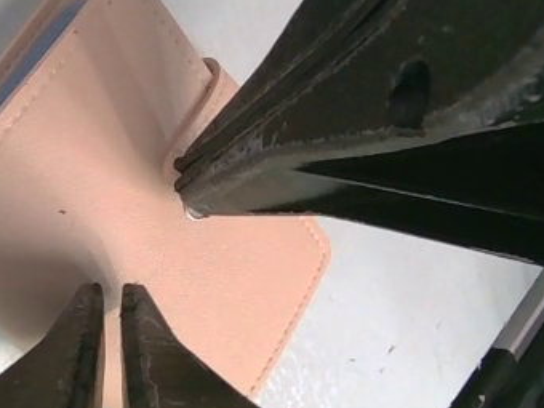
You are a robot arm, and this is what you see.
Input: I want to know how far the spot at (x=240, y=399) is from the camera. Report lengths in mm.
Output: The spot at (x=240, y=399) sits about 86 mm away.
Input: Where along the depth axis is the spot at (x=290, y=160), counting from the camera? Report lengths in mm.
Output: I'd estimate 113 mm.
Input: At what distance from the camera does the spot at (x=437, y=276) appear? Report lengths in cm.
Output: Around 29.7 cm.
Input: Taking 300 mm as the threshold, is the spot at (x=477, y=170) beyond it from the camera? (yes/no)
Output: no
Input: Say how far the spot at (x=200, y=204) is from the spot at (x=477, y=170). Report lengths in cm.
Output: Around 5.6 cm, point to point.
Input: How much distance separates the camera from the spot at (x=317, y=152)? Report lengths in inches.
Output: Roughly 4.1 in from the viewpoint.
